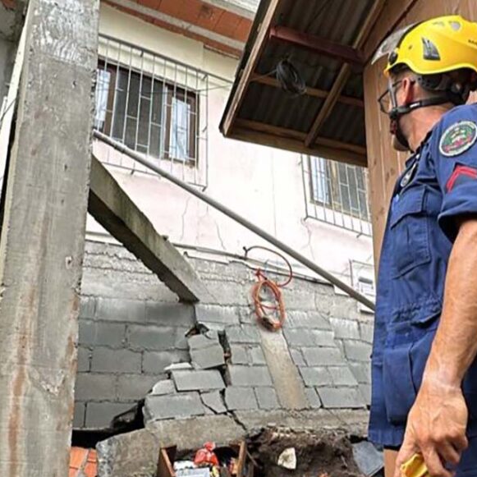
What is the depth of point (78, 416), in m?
3.484
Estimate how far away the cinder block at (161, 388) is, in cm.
372.7
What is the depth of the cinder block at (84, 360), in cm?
372.9
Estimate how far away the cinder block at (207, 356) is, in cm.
403.9
